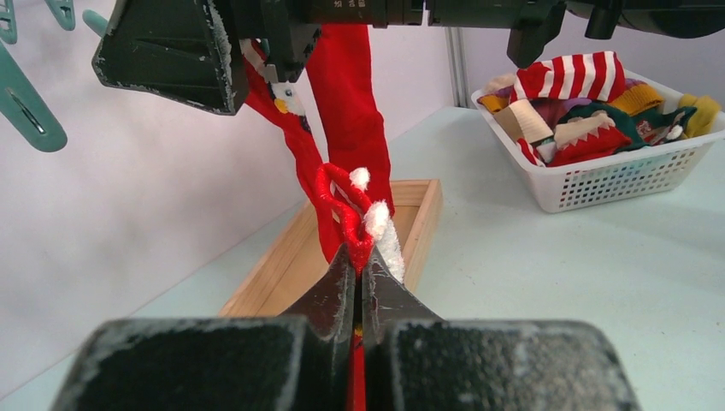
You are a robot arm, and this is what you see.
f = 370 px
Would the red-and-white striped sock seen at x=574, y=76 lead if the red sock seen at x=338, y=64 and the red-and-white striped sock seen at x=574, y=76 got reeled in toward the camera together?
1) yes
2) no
2
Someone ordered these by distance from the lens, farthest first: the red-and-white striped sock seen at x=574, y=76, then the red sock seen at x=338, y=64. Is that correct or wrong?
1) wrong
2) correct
2
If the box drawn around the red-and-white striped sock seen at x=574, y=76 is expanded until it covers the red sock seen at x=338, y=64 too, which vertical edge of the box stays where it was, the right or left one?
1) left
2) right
2
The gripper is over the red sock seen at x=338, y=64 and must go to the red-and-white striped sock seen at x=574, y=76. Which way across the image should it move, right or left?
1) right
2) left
1
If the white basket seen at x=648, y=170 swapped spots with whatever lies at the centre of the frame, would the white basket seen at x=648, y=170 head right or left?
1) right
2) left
2
